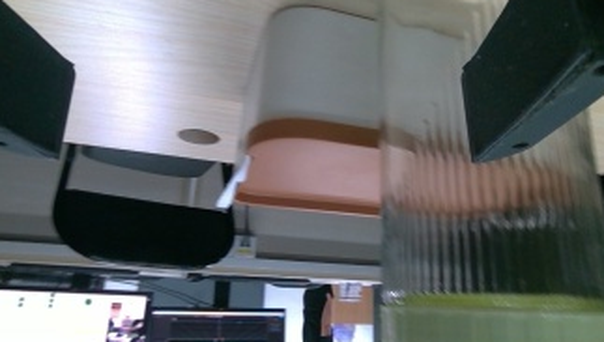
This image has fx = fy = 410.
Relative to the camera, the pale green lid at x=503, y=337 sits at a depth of 4 in.
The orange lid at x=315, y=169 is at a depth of 12 in.
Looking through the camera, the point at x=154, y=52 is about 13 in away.
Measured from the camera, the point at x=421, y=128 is 6 in away.
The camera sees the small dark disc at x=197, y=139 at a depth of 20 in.
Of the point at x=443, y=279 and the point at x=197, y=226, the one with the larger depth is the point at x=197, y=226.
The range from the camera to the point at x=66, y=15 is 11 in.
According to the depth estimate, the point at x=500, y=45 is 3 in from the camera.
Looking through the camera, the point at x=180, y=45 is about 12 in away.
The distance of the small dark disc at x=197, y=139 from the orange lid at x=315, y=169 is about 10 in.
